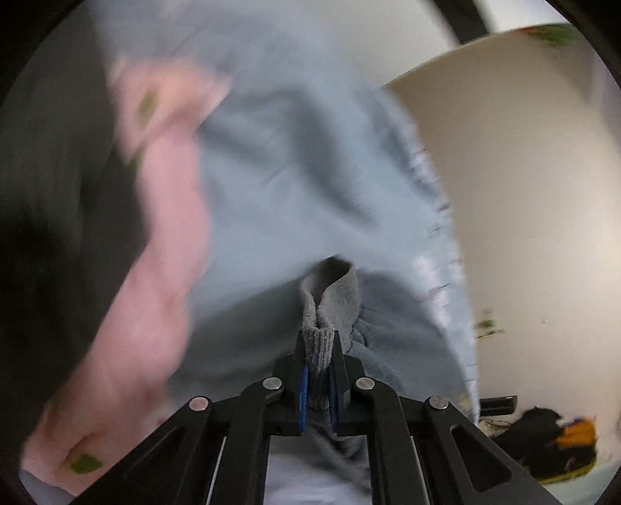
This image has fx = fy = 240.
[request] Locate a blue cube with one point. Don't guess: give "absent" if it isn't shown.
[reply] absent
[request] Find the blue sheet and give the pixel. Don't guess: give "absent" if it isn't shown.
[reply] x=295, y=163
